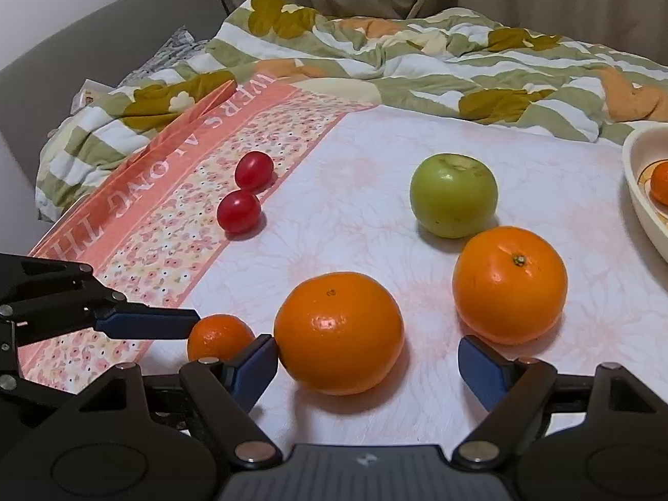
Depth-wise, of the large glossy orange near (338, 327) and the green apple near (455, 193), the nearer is the large glossy orange.
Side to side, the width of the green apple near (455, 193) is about 2.0 in.
